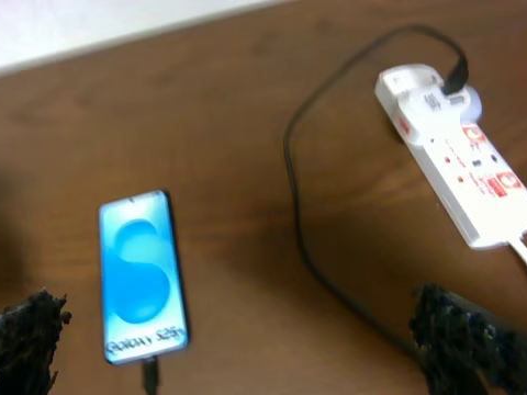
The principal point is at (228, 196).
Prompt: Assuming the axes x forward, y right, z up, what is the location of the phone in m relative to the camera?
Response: [0.309, -0.072, -0.110]

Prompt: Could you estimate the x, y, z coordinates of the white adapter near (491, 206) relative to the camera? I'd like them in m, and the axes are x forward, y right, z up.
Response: [0.300, 0.223, -0.009]

